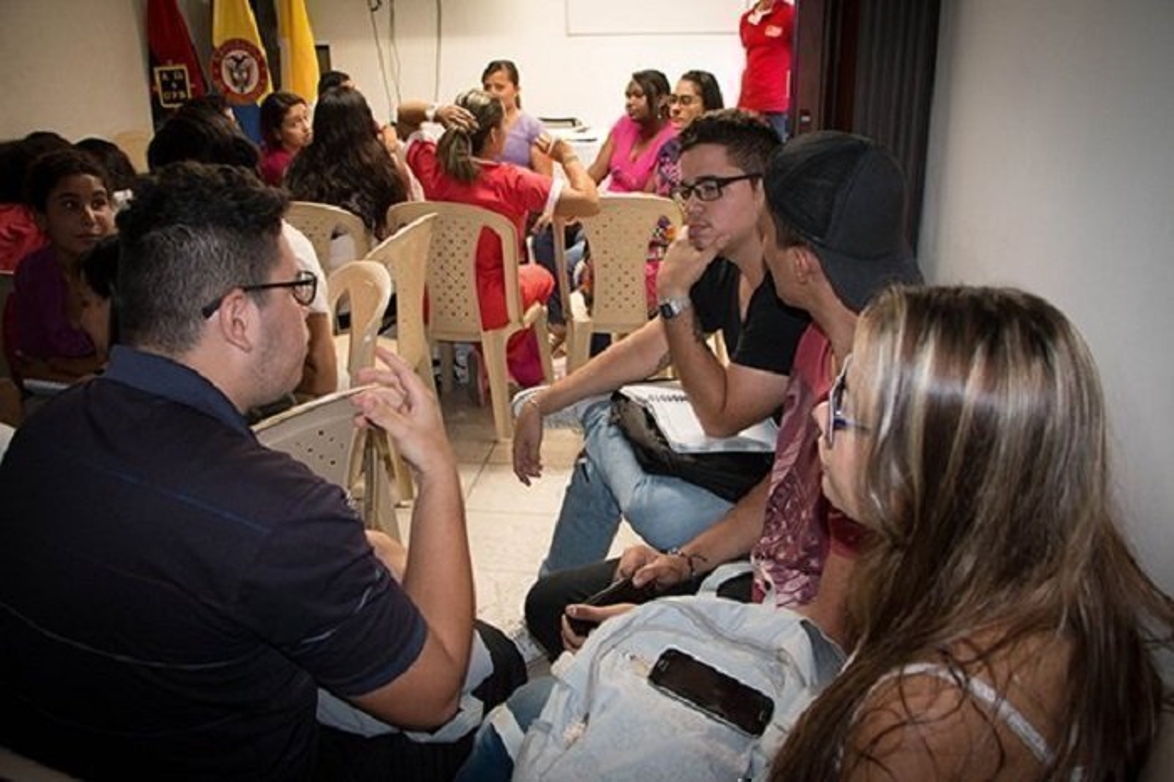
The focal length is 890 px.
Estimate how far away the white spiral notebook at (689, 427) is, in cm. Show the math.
Endpoints: (618, 391), (775, 450)
Real size ≈ 35.1 cm
Size in pixels = √((775 − 618)² + (450 − 391)²) = 168 px
Depth = focal length × real size ÷ size in pixels = 890 × 35.1 ÷ 168 = 185.9 cm
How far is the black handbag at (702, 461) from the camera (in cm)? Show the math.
Endpoints: (610, 410), (772, 465)
Real size ≈ 34.7 cm
Size in pixels = √((772 − 610)² + (465 − 410)²) = 171 px
Depth = focal length × real size ÷ size in pixels = 890 × 34.7 ÷ 171 = 180.6 cm
